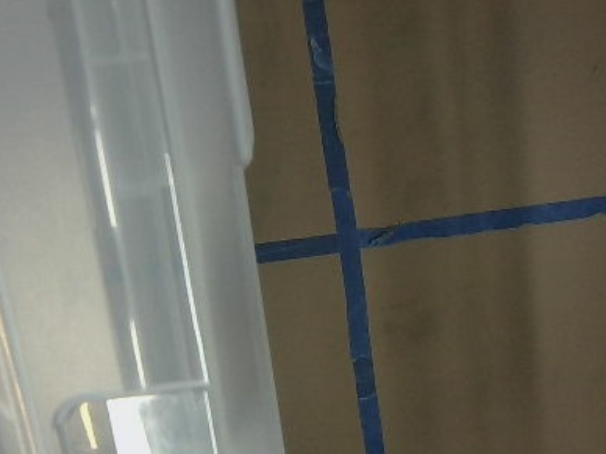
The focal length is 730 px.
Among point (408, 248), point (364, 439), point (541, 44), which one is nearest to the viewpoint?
point (541, 44)

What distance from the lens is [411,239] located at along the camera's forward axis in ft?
1.149

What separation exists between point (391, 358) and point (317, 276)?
2.25 inches

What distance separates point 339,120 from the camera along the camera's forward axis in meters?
0.335

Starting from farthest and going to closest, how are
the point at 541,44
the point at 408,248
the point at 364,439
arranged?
the point at 364,439, the point at 408,248, the point at 541,44

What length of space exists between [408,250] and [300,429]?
0.110 meters

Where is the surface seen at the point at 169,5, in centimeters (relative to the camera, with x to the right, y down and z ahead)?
(-5.9, -9.8, 32.1)

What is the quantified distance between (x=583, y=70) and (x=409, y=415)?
0.626ft

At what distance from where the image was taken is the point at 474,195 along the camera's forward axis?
0.344 meters

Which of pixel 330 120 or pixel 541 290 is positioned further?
pixel 541 290

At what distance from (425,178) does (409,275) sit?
4.9 centimetres

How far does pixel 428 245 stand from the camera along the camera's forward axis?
0.351 metres

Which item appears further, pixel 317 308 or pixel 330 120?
pixel 317 308

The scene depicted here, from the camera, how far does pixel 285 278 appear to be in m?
0.355

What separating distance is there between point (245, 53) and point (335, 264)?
0.108 m

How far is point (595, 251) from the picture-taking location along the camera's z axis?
0.351 metres

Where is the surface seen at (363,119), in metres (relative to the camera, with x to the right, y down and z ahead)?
(0.028, -0.050, 0.335)

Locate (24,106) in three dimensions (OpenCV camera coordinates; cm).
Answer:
(-12.4, -5.4, 32.9)

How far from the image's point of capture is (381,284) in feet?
1.169

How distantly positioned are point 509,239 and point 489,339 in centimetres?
5.3

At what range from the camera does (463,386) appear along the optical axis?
1.216 ft

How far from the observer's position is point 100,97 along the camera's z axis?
0.329 metres
